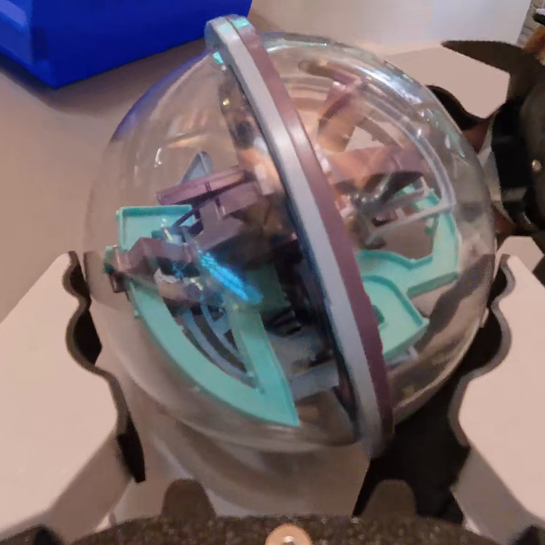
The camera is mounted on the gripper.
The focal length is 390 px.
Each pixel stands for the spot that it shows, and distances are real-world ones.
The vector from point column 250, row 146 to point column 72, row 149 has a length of 22.6 centimeters.
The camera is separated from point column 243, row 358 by 10.0 centimeters.
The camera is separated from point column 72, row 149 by 27.8 centimeters.
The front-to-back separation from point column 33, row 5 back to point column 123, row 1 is 5.6 centimeters.
